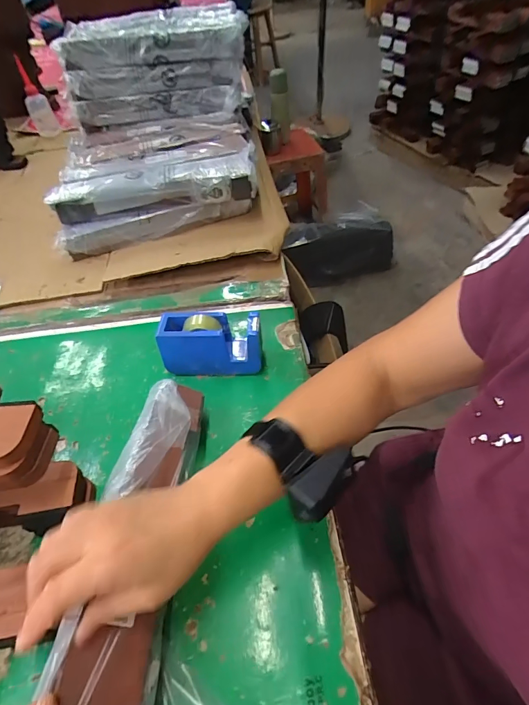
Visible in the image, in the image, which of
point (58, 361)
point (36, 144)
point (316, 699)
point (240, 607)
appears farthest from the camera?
point (36, 144)

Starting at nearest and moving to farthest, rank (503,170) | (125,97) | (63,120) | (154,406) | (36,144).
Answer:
1. (154,406)
2. (125,97)
3. (36,144)
4. (63,120)
5. (503,170)

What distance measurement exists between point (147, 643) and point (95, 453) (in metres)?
0.221

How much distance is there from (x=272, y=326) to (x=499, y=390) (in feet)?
1.206

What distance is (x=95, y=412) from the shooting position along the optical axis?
0.500 meters

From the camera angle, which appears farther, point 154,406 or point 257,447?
point 154,406

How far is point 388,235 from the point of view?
156.1 centimetres

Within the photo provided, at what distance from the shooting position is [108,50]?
2.418ft

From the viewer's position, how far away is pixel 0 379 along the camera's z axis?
55.8cm

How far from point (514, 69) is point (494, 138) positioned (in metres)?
0.282

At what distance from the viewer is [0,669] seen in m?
0.336

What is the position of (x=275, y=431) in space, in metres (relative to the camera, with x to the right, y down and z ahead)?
(0.010, 0.069, 0.340)

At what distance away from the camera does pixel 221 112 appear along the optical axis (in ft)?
2.798

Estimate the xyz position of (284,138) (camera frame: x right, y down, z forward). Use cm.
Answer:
(8.1, -88.1, 159.8)

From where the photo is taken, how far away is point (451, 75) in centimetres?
180.1

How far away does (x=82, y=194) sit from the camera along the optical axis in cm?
65.9

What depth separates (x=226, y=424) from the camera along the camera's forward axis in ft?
1.577

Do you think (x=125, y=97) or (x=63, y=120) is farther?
(x=63, y=120)

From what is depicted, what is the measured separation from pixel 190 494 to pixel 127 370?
28.9 cm

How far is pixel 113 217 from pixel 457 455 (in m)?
0.664

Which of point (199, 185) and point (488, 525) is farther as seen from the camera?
point (199, 185)

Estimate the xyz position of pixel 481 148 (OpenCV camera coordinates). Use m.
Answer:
(1.066, -1.001, 1.901)

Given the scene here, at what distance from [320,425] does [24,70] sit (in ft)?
3.896
